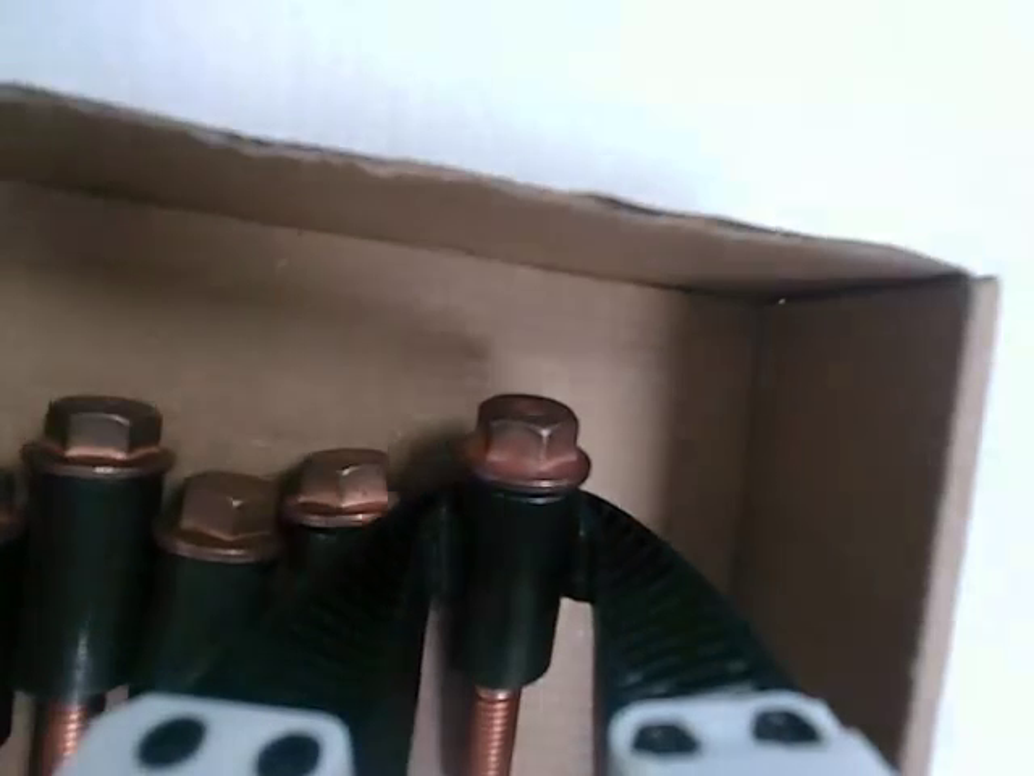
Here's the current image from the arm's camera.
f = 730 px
A grasp on the black cylindrical sleeve requires a jaw opening of about 0.017 m.
The depth of the black cylindrical sleeve is 0.114 m.
The black cylindrical sleeve at pixel (506,568) and the copper-coloured hex-head bolt at pixel (524,442) are 0.021 m apart.
